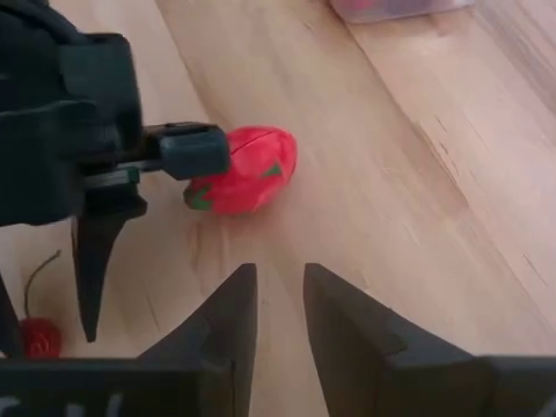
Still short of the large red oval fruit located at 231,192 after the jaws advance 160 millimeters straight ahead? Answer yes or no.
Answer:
No
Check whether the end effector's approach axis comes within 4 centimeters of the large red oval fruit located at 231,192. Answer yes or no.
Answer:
Yes
